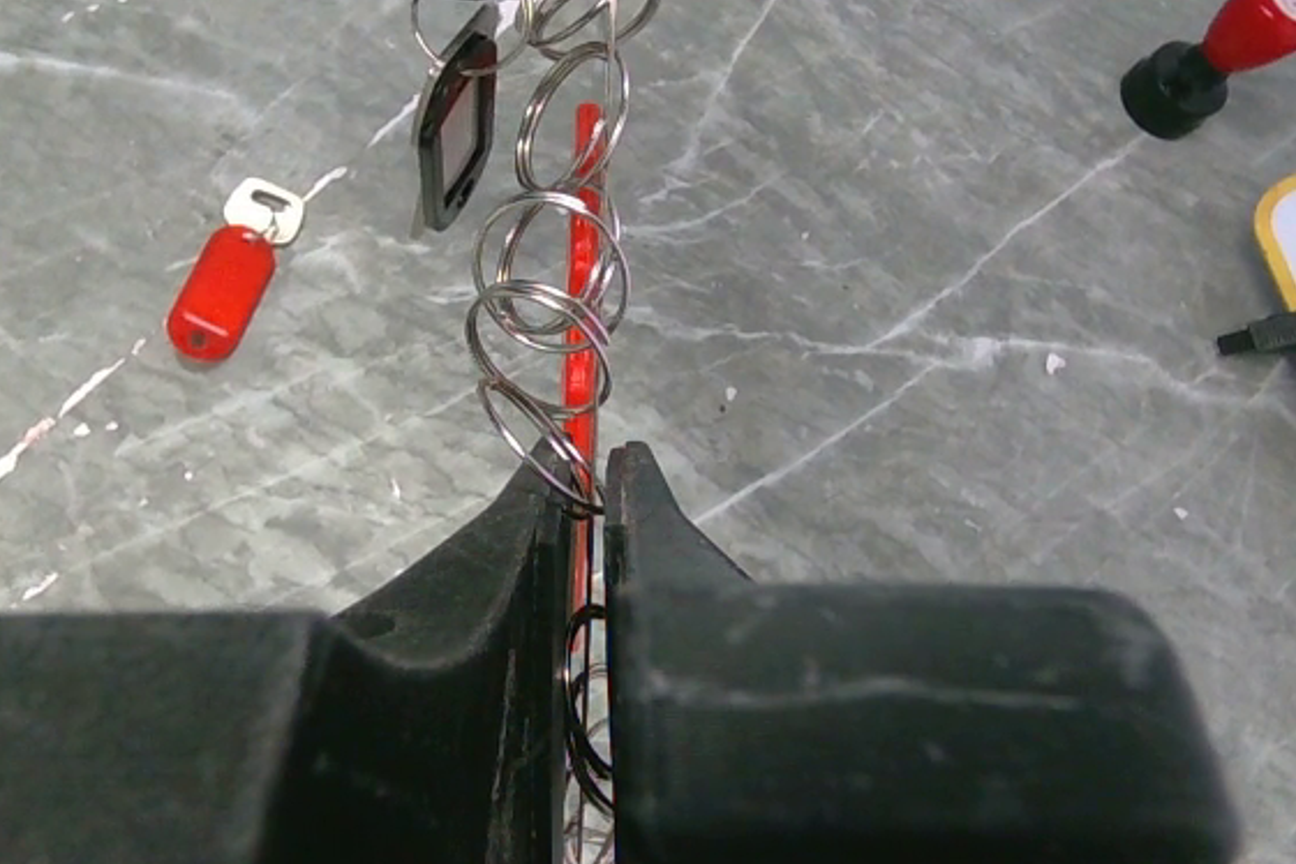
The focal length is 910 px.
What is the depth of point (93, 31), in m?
0.325
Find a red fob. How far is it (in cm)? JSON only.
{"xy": [225, 289], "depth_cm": 29.6}
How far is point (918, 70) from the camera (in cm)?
40.4
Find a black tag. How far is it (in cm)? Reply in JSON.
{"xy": [456, 112], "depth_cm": 14.3}
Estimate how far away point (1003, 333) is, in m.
0.369
